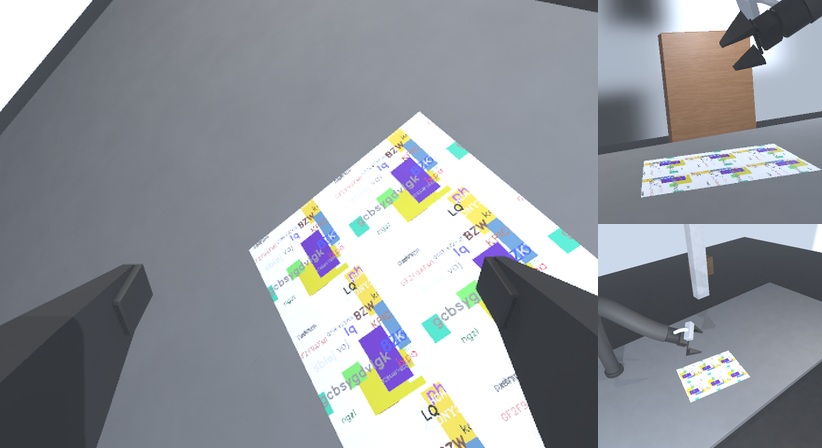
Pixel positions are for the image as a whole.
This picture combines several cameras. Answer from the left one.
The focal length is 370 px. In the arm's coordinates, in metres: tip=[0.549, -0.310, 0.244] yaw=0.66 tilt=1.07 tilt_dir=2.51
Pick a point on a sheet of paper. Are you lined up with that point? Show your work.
Sheet of paper: pixel (413, 294)
Where the gripper would land if it went straight down: (441, 351)
Error right in the image ≈ -0.014 m
Error up in the image ≈ 0.042 m
Image right, in the arm's axes = (cos(yaw), sin(yaw)) = (cos(0.66), sin(0.66)) = (0.790, 0.613)
Image up, in the arm's axes = (-sin(yaw), cos(yaw)) = (-0.613, 0.790)
Move = error right × image right + error up × image up = -0.014 × (0.790, 0.613) + 0.042 × (-0.613, 0.790) = (-0.037, 0.025) m
New position = tip + move = (0.549, -0.310) + (-0.037, 0.025) = (0.512, -0.285) m
Length of the move = √((-0.037)² + 0.025²) = 0.045 m
Lined up (within 0.02 m)? 0.045 ≥ 0.02, so no
